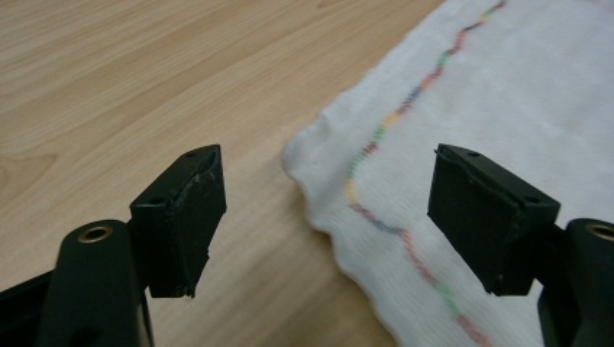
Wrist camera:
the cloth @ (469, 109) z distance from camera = 17.0 centimeters
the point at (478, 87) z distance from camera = 17.8 centimeters
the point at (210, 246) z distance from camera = 12.9 centimeters
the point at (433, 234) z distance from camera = 13.5 centimeters
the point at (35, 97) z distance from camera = 16.4 centimeters
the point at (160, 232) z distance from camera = 6.9 centimeters
